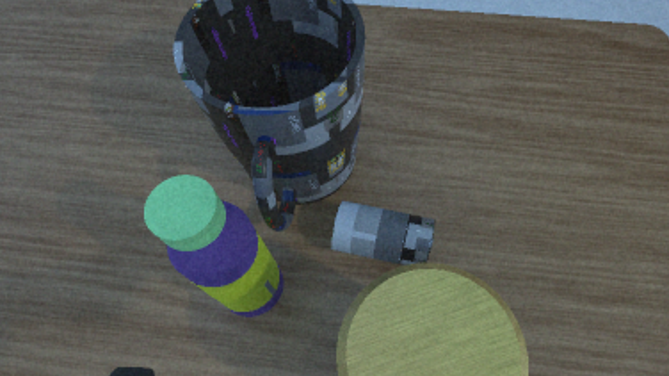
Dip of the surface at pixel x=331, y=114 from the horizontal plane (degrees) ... 87°
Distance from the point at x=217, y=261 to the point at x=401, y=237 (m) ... 0.113 m
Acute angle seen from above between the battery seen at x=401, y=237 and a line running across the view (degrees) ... 15°
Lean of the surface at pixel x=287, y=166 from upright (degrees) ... 5°
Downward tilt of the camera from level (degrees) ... 61°
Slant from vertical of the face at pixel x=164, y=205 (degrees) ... 90°
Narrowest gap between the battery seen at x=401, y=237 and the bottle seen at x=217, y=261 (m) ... 0.036 m
